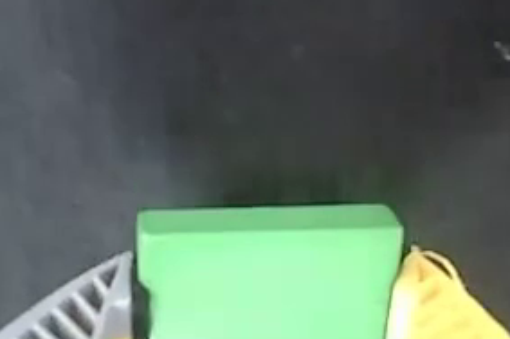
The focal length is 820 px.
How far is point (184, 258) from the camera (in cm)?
11.4
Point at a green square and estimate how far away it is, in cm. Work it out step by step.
Pixel: (269, 298)
Opposite edges: (151, 328), (385, 325)
Size in pixels = √((385 − 151)² + (328 − 325)²) = 234 px
True size ≈ 3.5 cm
Distance from the camera = focal length × true size ÷ size in pixels = 820 × 3.5 ÷ 234 = 12.3 cm
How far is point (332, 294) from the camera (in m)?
0.119
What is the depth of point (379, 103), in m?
0.132
